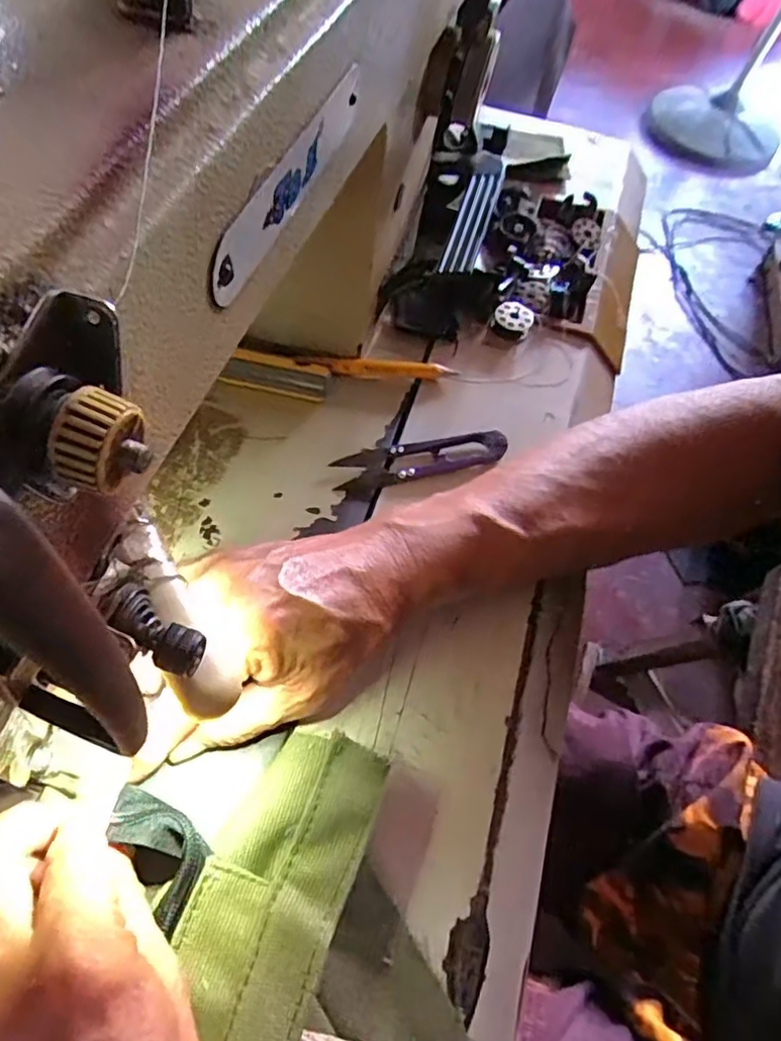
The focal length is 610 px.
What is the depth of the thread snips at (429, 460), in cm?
34.9
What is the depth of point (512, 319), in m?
0.39
